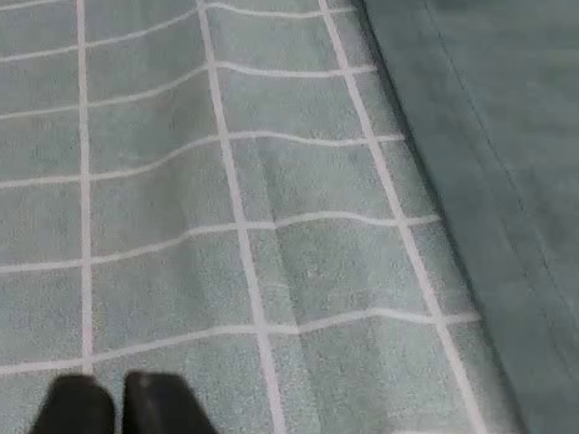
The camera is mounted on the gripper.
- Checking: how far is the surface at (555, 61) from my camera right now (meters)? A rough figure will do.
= 0.39
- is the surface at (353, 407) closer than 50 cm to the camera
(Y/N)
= Y
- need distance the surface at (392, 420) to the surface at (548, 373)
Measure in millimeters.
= 40
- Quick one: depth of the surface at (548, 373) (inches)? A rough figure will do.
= 11
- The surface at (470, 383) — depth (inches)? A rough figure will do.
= 11
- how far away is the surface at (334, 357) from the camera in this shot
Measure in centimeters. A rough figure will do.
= 29
